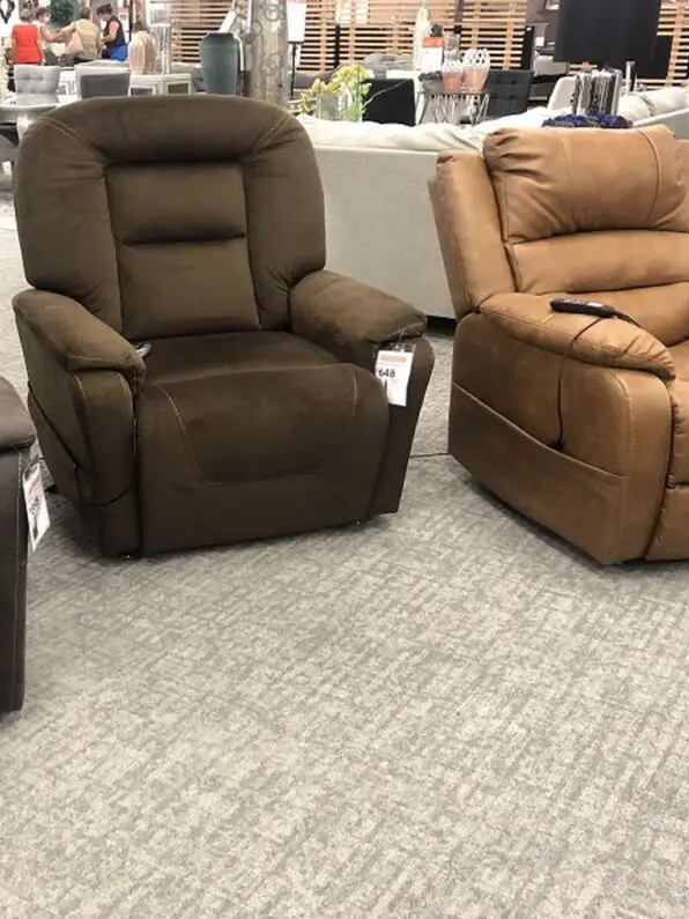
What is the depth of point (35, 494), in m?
2.00
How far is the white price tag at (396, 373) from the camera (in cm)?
270.1
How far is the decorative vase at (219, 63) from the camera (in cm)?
398.0
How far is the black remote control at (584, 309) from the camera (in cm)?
267.6
